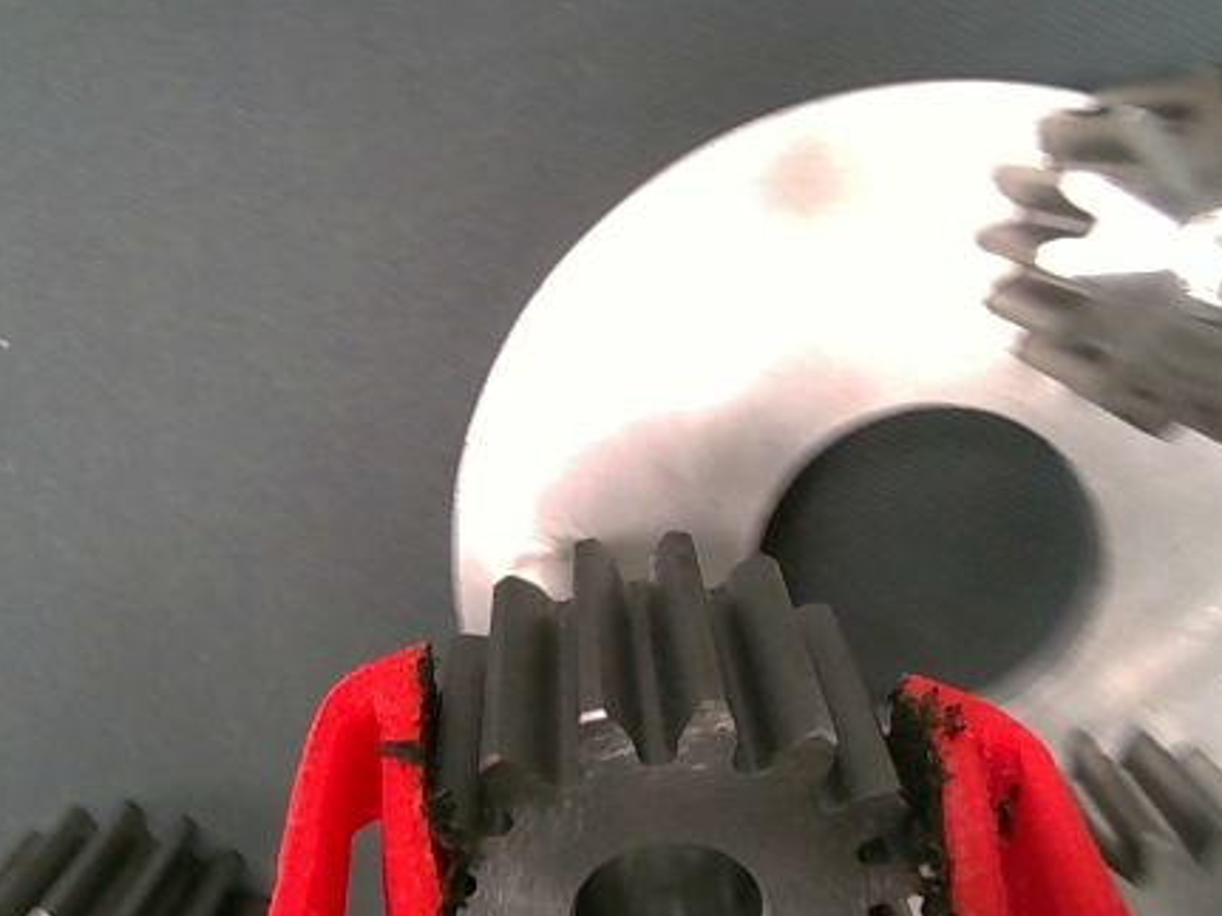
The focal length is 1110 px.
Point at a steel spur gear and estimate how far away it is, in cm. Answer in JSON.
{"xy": [676, 806], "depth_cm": 8.1}
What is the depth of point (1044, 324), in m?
0.13
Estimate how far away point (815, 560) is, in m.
0.17
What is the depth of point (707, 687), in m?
0.08
